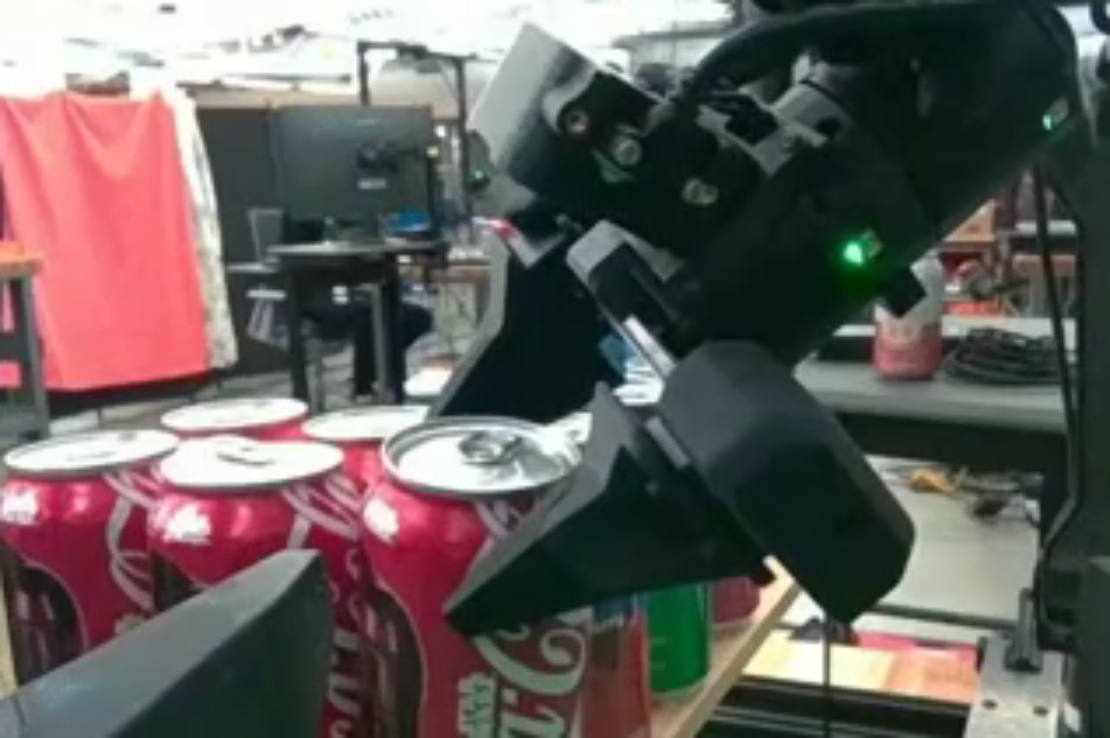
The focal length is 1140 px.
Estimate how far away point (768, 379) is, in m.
0.23
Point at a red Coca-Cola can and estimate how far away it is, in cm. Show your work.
Pixel: (474, 690)
Opposite edges: (372, 641), (586, 641)
Size in the image = 586 - 372 = 214 px
True size ~ 5.9 cm
Distance = focal length * true size / size in the image = 1140 * 5.9 / 214 = 31.4 cm
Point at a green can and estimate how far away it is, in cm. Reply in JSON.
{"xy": [684, 662], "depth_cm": 45.0}
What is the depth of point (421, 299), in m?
4.32
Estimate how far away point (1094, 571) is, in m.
0.11
